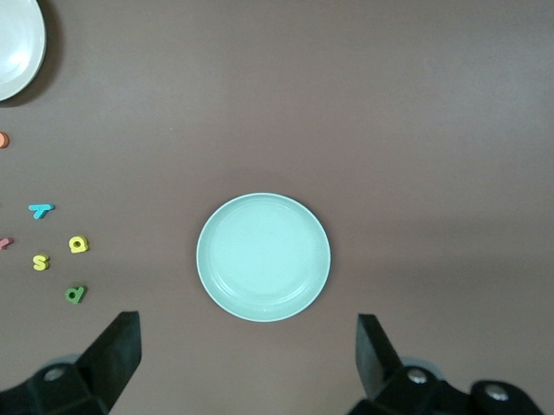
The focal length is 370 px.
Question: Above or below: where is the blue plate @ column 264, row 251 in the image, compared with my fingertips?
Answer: above

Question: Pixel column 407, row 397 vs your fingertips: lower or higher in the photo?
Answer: lower

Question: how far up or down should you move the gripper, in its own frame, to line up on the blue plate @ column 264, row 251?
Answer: down: 8.2 cm

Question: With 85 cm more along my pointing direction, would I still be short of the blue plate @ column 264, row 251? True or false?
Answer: false

